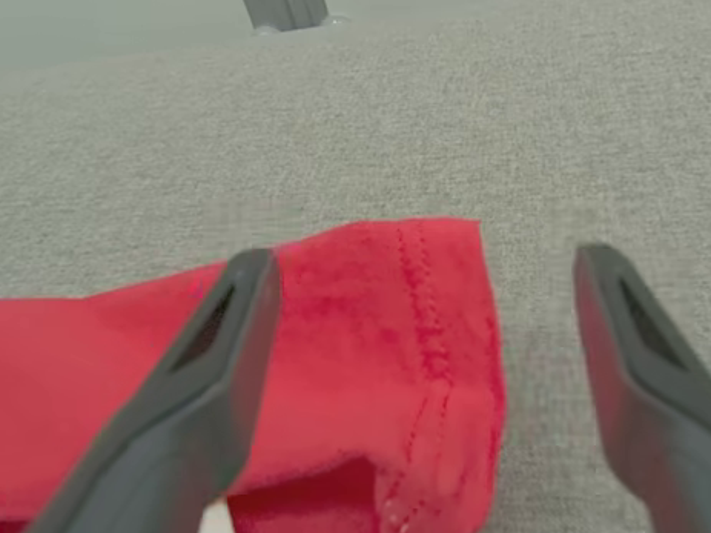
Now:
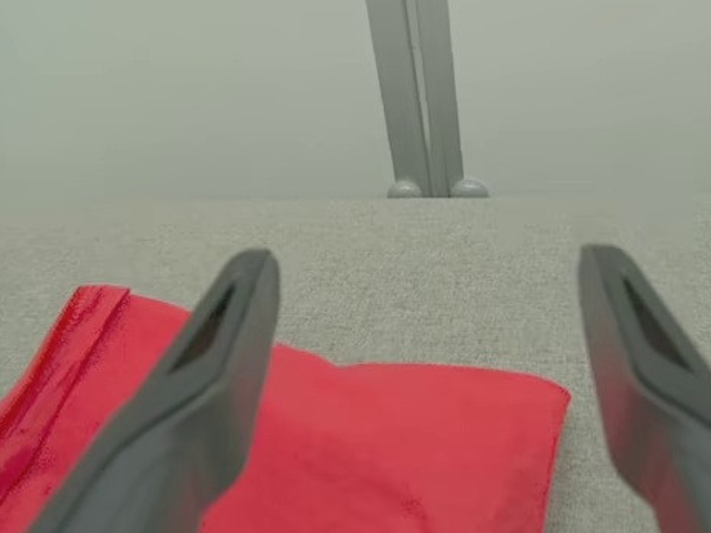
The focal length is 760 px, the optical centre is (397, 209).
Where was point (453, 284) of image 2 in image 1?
[214, 139]
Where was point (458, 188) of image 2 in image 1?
[324, 23]
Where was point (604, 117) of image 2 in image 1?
out of view
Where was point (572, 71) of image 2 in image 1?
out of view
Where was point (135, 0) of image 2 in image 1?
out of view
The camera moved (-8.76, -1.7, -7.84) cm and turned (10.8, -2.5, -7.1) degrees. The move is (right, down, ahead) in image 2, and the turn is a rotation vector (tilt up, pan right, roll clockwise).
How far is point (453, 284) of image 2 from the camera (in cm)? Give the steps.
Same point in image 1: (214, 139)
Lens distortion: small
With the camera's turn undone = (214, 139) rotated by (-10.8, 2.5, 7.1) degrees = (250, 262)
Disparity in x = 250 - 453 = -203 px
Pixels from centre = 250 - 397 = -147 px
Depth = (focal length * move right - pixels from centre * move ahead) / disparity = (760 * (-8.76) - (-147) * (-7.84)) / (-203) = (-6657.6 - 1152.48) / (-203) = -7810.08 / (-203) = 38.5 cm
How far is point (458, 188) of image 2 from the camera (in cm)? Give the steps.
Same point in image 1: (324, 23)
Lens distortion: small
With the camera's turn undone = (324, 23) rotated by (-10.8, 2.5, 7.1) degrees = (373, 164)
Disparity in x = 373 - 458 = -85 px
Pixels from centre = 373 - 397 = -24 px
Depth = (focal length * move right - pixels from centre * move ahead) / disparity = (760 * (-8.76) - (-24) * (-7.84)) / (-85) = (-6657.6 - 188.16) / (-85) = -6845.76 / (-85) = 80.5 cm
